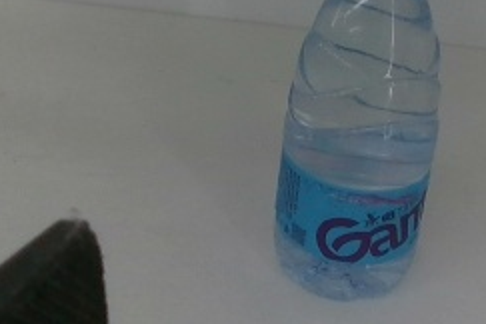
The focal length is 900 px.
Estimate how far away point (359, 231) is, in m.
0.37
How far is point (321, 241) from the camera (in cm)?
37.1
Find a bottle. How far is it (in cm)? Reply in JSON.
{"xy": [359, 149], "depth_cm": 35.7}
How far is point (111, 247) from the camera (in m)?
0.41
